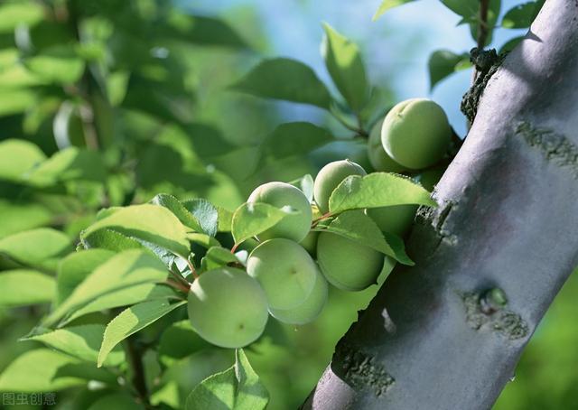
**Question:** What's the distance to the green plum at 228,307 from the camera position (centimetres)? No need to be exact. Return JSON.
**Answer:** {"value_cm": 49}

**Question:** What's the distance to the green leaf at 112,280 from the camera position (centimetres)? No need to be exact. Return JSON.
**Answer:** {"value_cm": 44}

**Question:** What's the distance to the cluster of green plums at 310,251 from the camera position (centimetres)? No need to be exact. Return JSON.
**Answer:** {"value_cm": 57}

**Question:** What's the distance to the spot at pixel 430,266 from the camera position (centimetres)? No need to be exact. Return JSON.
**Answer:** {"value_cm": 51}

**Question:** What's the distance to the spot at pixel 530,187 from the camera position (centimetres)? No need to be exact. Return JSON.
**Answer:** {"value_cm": 51}

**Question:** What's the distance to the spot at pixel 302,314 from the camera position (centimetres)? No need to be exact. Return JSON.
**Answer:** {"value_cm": 55}

